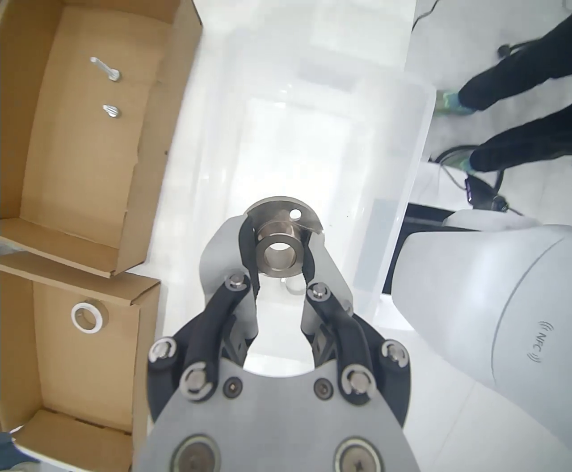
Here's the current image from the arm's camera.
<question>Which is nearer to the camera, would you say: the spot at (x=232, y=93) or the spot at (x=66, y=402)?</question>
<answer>the spot at (x=232, y=93)</answer>
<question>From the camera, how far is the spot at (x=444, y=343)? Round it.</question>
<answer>10 inches</answer>
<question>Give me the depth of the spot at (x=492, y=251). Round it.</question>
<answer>9 inches</answer>
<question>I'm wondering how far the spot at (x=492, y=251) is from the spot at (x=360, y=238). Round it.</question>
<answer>6 inches</answer>
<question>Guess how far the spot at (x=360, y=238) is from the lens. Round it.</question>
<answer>12 inches</answer>
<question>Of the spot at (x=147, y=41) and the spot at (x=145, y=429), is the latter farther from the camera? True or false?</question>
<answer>true</answer>
